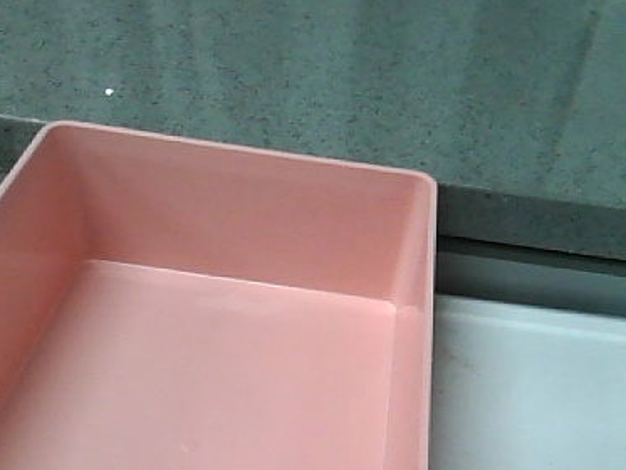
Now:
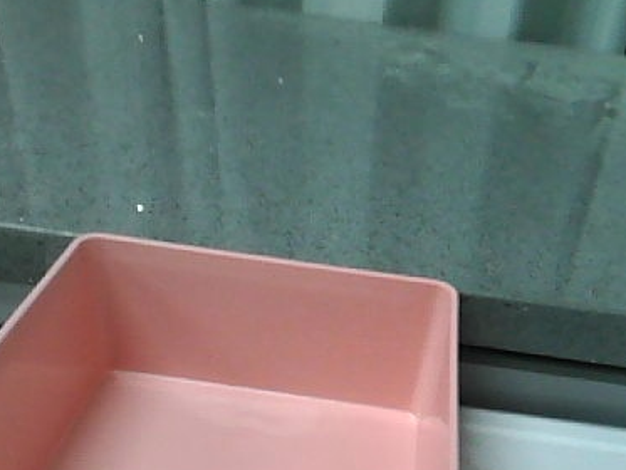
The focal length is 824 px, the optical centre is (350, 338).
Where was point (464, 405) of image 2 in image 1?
[439, 293]
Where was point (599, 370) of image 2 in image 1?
[577, 259]
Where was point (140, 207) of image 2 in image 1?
[109, 90]
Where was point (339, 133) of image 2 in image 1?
[318, 7]
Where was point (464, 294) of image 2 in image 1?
[443, 185]
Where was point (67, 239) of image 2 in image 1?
[35, 126]
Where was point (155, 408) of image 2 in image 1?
[133, 297]
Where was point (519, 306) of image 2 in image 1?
[498, 196]
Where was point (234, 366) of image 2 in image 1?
[212, 257]
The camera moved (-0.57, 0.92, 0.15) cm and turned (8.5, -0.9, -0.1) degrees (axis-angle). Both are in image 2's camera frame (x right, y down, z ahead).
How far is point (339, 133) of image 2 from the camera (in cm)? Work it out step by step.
Same point in image 1: (318, 7)
Lens distortion: small
Without the rotation = (318, 7) rotated by (-8.5, 0.9, 0.1) degrees = (333, 142)
Shift in y = 142 - 133 = 9 px, too small to triangulate
Depth ≈ 73.7 cm
